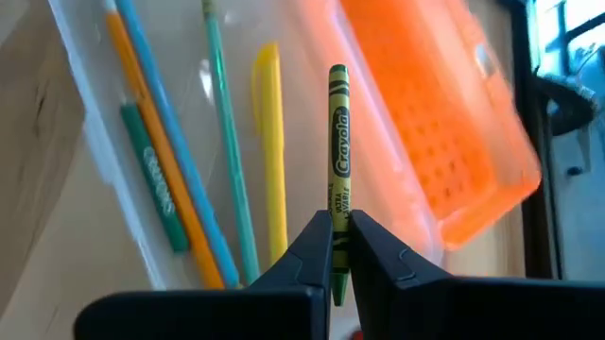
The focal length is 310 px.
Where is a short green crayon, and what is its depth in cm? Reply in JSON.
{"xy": [154, 193], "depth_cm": 14.4}
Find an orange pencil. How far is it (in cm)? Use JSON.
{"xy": [159, 150], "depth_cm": 14.9}
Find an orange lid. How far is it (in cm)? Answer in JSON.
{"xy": [430, 123], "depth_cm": 22.1}
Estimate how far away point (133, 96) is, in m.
0.15
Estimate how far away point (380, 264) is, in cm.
6.6
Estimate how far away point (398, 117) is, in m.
0.21
